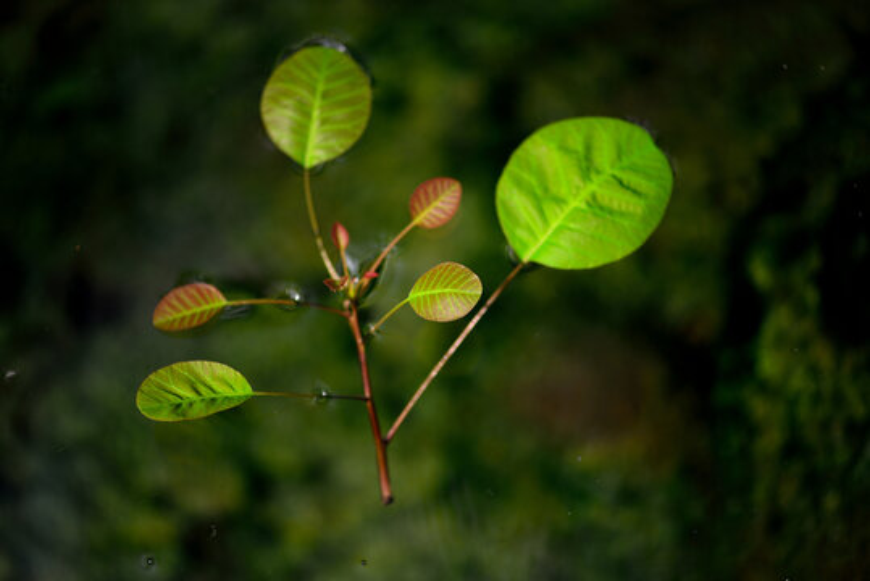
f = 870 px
**Question:** In three-dimensional space, how far apart are the main stem at (370, 405) and the leaf stalk at (452, 351)? Measure in centimeters. Digits only.
**Answer:** 3.3

**Question:** camera to the green leaf at (583, 192) distance pls
Measure in centimeters. Digits only.
**Answer:** 27.7

**Question:** What is the distance between the camera and the leaf stalk at (452, 351)? Measure in centimeters. Digits only.
**Answer:** 28.7

**Question:** what is distance between the green leaf at (583, 192) and the reddish leaf at (188, 307)
Measure in centimeters. Digits only.
**Answer:** 13.3

**Question:** camera to the point at (573, 87) distance pls
Measure in centimeters. Digits only.
**Answer:** 30.3

**Question:** Looking at this photo, what's the depth of the main stem at (370, 405)? Measure in centimeters. Digits only.
**Answer:** 28.1

**Question:** please estimate depth for the reddish leaf at (188, 307)
Measure in centimeters. Digits only.
**Answer:** 28.3

